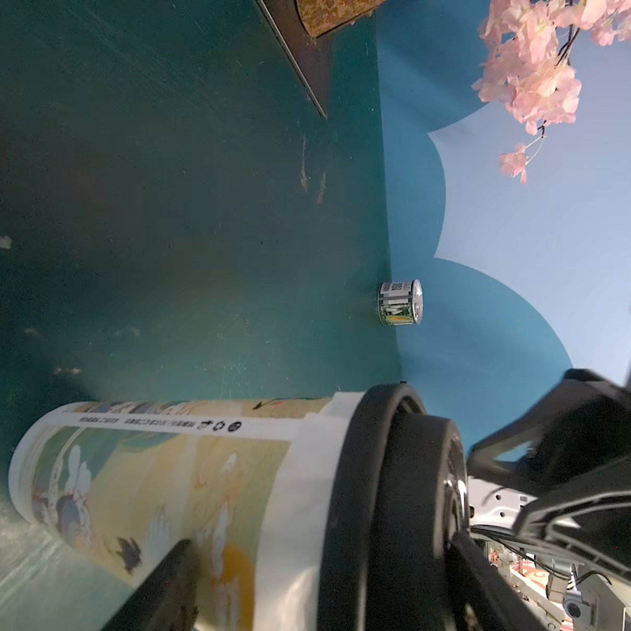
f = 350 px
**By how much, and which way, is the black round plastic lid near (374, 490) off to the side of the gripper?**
Right: 0.5 inches.

